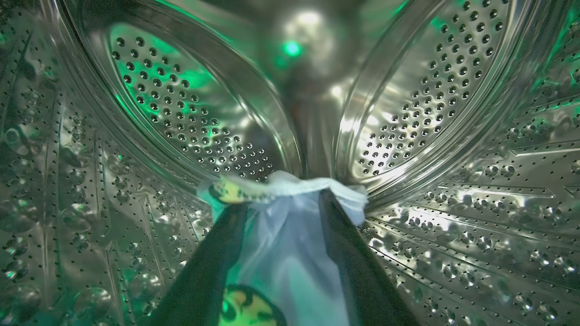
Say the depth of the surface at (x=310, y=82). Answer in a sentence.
The distance between the lens and the surface at (x=310, y=82) is 8.5 in.

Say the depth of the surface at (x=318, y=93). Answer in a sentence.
The distance between the lens and the surface at (x=318, y=93) is 8.7 in.

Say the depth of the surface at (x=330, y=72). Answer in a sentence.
The distance between the lens and the surface at (x=330, y=72) is 8.3 in.

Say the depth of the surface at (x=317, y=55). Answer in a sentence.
The distance between the lens and the surface at (x=317, y=55) is 7.9 in.

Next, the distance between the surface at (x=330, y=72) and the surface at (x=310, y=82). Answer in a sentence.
Between the surface at (x=330, y=72) and the surface at (x=310, y=82), the distance is 0.8 in.

